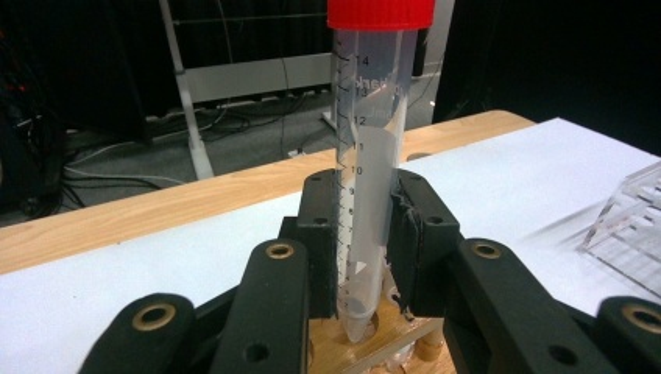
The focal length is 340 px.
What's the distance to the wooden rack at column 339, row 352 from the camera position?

Roughly 12.4 cm

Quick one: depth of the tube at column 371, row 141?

Roughly 7.3 cm

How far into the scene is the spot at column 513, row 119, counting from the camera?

Roughly 56.2 cm

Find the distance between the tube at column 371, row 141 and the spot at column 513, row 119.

Roughly 58.1 cm

